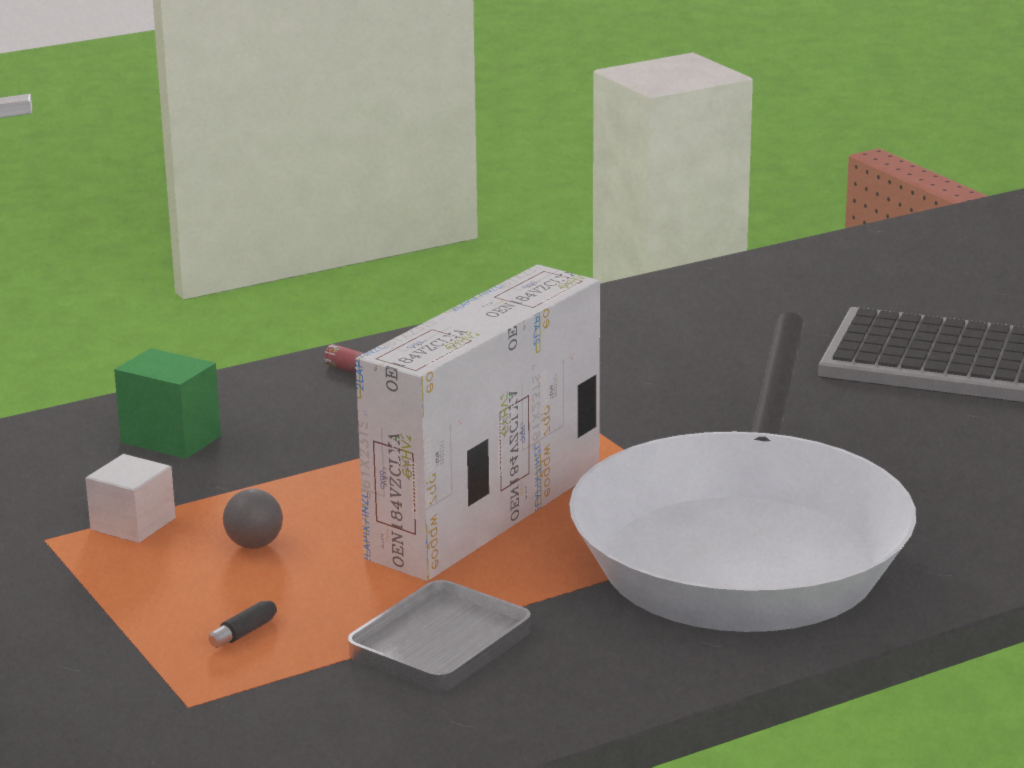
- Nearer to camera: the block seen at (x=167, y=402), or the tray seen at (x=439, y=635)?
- the tray
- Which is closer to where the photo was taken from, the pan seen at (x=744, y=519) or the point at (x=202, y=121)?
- the pan seen at (x=744, y=519)
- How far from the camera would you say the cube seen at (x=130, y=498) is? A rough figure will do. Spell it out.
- one hundred sixty-five centimetres
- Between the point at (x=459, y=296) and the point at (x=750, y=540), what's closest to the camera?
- the point at (x=750, y=540)
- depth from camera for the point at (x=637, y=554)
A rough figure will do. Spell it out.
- one hundred sixty-three centimetres
